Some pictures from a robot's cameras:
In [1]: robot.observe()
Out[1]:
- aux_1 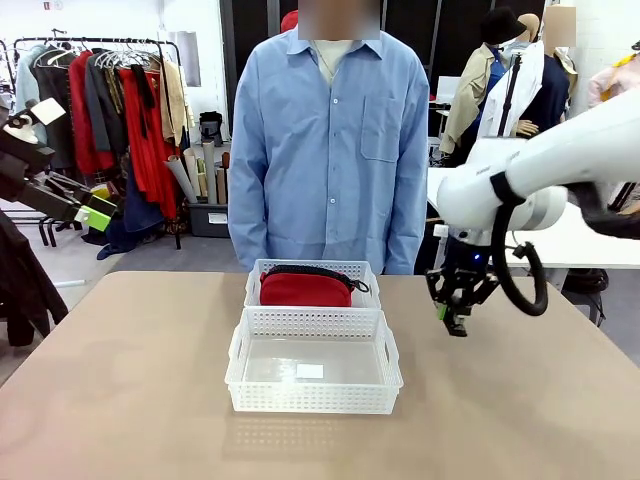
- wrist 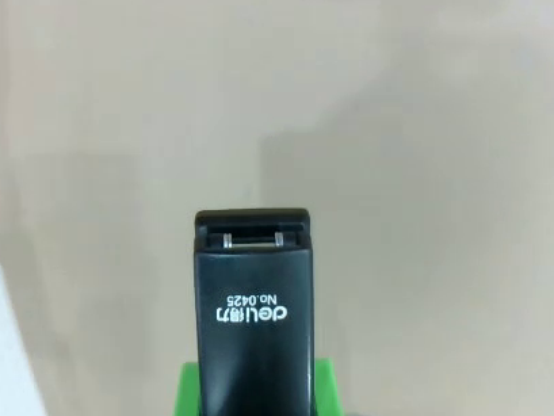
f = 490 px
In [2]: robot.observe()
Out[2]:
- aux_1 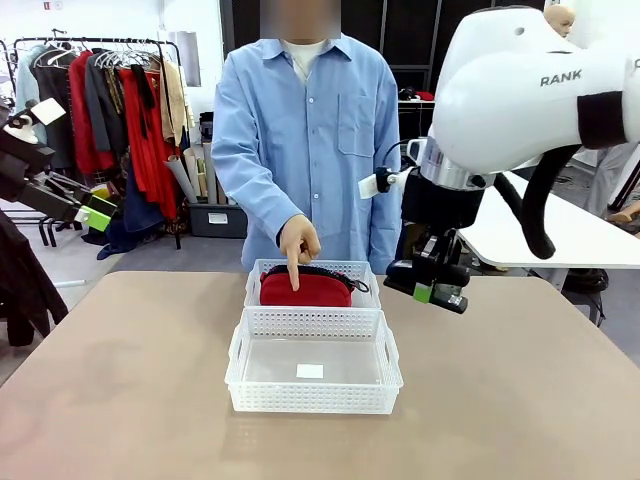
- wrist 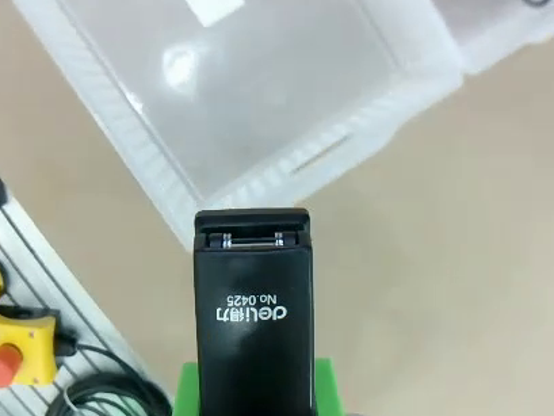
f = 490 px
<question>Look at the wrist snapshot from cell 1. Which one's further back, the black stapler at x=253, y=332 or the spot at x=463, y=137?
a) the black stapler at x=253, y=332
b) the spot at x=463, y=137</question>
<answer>b</answer>
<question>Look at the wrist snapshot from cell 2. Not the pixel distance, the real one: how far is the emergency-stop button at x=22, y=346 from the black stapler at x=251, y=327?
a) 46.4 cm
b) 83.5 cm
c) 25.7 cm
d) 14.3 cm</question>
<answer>a</answer>
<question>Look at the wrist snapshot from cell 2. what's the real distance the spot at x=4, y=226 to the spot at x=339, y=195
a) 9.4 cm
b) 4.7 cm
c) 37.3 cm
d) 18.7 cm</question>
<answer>c</answer>
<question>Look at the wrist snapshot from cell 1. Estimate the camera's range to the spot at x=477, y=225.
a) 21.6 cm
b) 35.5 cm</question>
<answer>a</answer>
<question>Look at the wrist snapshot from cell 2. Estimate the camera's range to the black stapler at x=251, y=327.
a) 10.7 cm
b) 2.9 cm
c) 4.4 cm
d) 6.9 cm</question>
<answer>a</answer>
